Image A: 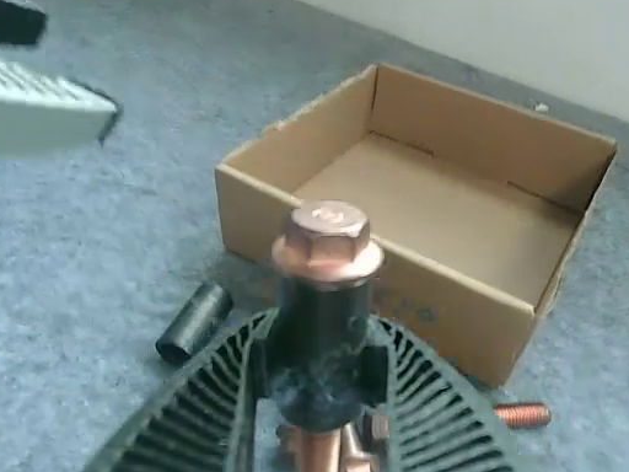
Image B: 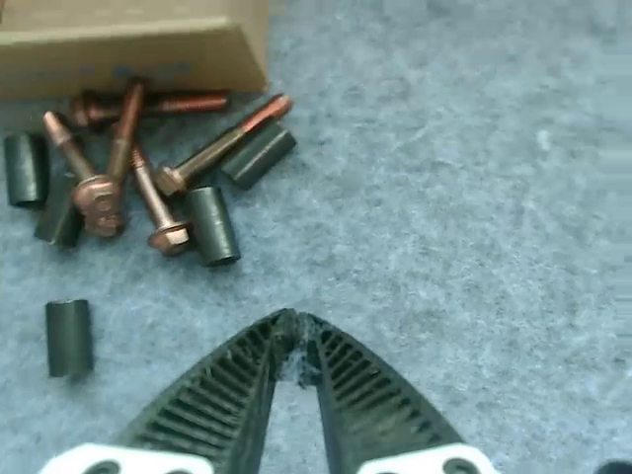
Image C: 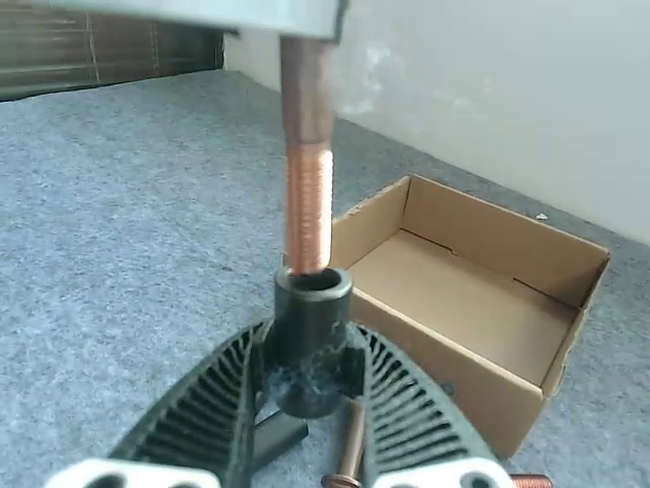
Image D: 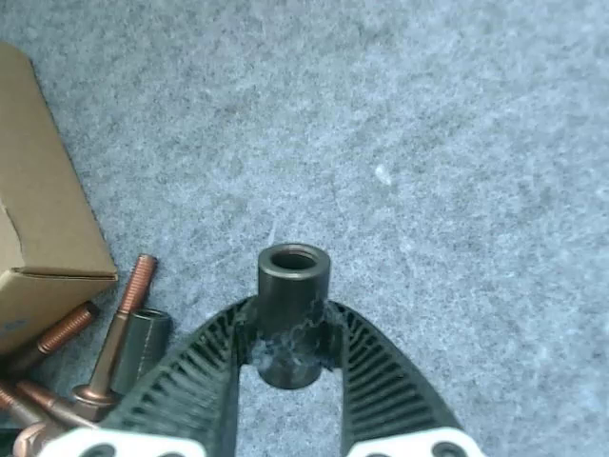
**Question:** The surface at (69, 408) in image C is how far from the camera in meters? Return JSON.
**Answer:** {"answer_m": 0.233}

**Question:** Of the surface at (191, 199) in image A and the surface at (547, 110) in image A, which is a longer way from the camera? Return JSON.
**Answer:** {"answer": "surface at (547, 110) in image A"}

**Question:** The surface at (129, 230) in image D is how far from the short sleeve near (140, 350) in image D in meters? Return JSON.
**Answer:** {"answer_m": 0.059}

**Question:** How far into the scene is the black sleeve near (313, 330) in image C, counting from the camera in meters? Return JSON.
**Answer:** {"answer_m": 0.105}

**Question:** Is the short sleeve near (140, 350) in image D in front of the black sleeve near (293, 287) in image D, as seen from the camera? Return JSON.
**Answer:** {"answer": false}

